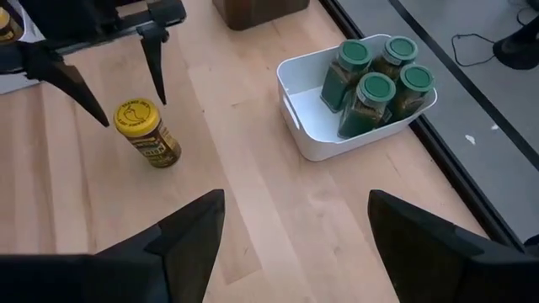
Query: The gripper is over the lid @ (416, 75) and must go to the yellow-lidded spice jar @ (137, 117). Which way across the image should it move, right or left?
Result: left
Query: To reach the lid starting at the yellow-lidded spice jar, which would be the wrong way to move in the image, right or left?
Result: left
